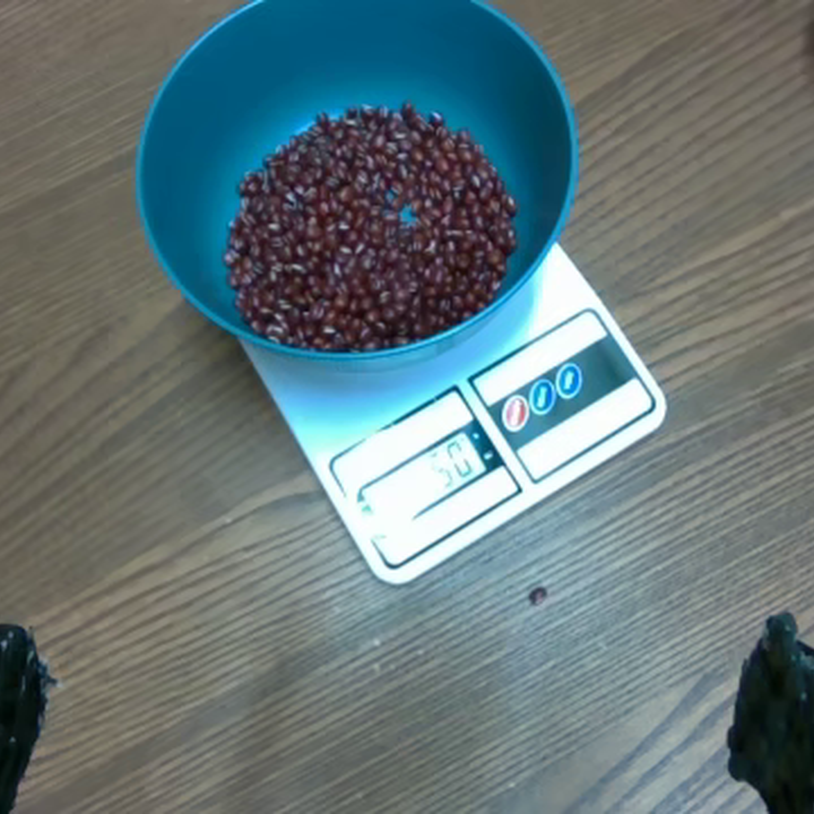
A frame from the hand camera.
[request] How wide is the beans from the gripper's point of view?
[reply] Approximately 0.129 metres.
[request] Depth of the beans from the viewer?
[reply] Approximately 0.322 metres.
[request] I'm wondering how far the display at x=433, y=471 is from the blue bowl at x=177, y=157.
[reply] Approximately 0.169 metres.
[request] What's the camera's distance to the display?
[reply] Approximately 0.324 metres.
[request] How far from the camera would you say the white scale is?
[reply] Approximately 0.329 metres.
